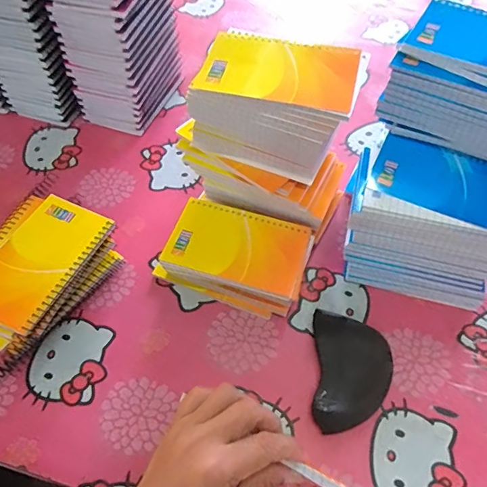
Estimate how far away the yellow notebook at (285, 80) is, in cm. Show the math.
Edge pixels: (202, 64), (358, 92)
Physical size ≈ 13.5 cm
Size in the image = sqrt((358 - 202)^2 + (92 - 64)^2) = 158 px
Focal length ≈ 430 px
Distance = focal length * physical size / size in the image = 430 * 13.5 / 158 = 36.7 cm
